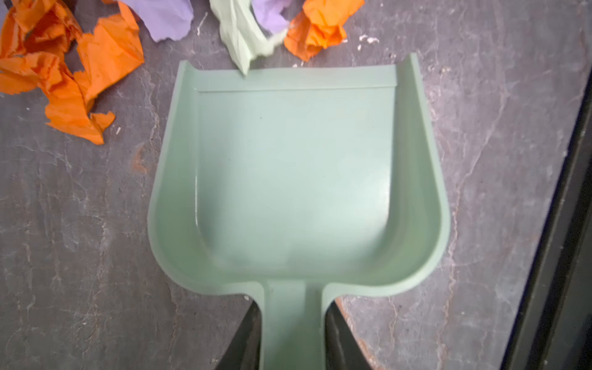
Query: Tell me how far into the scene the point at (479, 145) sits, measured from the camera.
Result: ~132 millimeters
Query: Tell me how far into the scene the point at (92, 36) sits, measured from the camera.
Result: ~138 millimeters
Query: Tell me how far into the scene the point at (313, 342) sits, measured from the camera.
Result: ~80 millimeters
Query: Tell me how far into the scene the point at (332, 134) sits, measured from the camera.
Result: ~134 millimeters
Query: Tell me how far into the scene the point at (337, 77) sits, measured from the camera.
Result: ~136 millimeters
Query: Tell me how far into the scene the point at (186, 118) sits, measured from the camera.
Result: ~130 millimeters
